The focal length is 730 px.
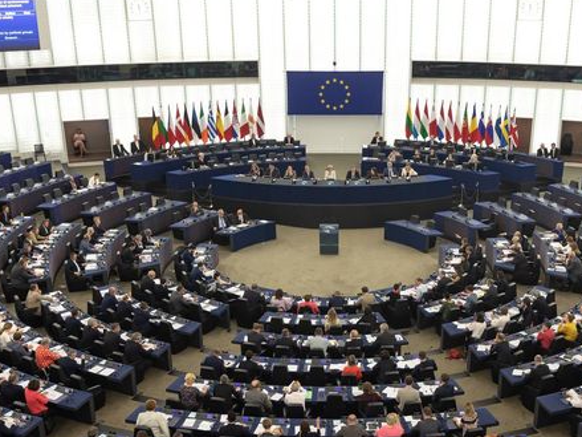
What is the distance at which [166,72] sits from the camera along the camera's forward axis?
38537 millimetres

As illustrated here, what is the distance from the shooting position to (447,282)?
20734 mm

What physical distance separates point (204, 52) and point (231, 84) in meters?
2.21

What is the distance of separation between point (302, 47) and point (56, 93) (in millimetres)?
13075

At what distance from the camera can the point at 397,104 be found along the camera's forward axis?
39668 millimetres

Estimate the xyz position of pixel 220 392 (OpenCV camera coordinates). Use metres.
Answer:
(-1.39, 3.45, 14.58)

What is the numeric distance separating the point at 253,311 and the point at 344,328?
2.90m

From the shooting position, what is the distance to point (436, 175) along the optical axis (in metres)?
31.2

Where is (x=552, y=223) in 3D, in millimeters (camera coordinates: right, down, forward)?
(9819, 200, 26863)

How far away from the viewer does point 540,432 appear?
14922 millimetres

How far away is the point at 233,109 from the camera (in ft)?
117

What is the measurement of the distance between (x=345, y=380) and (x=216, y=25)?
26.9 metres

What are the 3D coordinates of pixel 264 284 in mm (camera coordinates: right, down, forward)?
(-844, 2136, 23569)

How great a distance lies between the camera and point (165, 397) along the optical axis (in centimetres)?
1684

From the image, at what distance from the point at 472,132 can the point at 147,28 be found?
17.2 meters

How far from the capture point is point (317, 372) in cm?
1570

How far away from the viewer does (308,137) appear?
4068 cm

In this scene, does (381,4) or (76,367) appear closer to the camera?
(76,367)

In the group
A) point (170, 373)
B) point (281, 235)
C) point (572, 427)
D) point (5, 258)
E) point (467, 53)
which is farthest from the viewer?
point (467, 53)

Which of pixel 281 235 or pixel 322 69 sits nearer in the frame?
pixel 281 235

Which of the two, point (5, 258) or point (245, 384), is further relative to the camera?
point (5, 258)

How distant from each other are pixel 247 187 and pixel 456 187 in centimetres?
898

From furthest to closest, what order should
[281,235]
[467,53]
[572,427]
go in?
[467,53] → [281,235] → [572,427]
